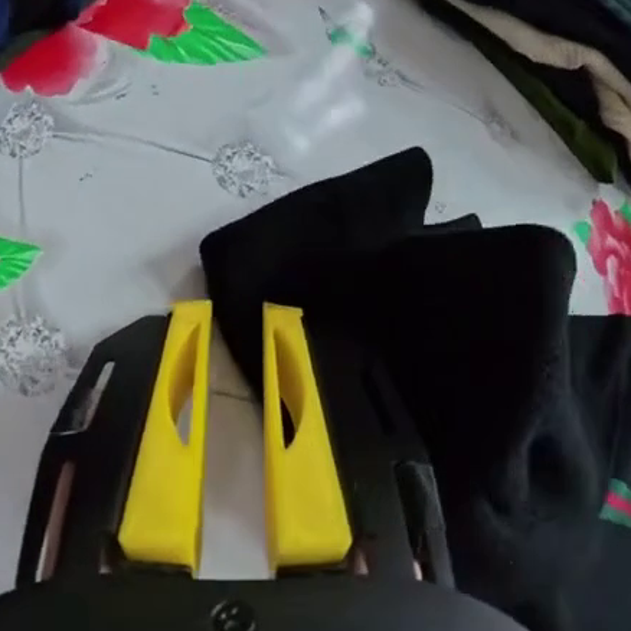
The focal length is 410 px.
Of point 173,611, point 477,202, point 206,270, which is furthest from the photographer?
point 477,202

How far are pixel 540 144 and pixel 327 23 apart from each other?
7.44 inches

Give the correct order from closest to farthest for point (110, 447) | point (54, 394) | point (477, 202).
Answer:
point (110, 447), point (54, 394), point (477, 202)

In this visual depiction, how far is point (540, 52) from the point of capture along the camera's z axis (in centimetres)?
26.0

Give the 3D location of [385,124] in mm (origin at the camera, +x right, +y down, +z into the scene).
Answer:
(42, -106, 213)

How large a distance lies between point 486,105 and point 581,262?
133mm

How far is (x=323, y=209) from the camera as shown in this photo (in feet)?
0.583

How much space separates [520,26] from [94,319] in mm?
352

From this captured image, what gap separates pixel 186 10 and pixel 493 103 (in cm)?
22.4

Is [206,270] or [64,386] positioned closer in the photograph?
[64,386]

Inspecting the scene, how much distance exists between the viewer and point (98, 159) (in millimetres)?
145

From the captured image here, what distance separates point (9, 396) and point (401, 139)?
0.743ft

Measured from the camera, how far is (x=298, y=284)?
6.60 inches

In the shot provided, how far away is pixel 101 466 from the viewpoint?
0.219 ft

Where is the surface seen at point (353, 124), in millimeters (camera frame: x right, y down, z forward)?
(23, -101, 204)

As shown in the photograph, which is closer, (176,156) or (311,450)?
(311,450)

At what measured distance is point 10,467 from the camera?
0.359ft

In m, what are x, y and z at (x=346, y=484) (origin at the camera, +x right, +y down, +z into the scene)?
(0.007, 0.032, 0.073)

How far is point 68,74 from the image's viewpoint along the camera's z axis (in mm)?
145

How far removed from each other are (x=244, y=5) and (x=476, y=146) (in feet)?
0.554

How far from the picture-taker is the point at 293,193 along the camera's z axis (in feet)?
0.581

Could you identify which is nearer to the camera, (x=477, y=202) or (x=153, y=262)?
(x=153, y=262)

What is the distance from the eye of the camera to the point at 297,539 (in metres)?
0.063
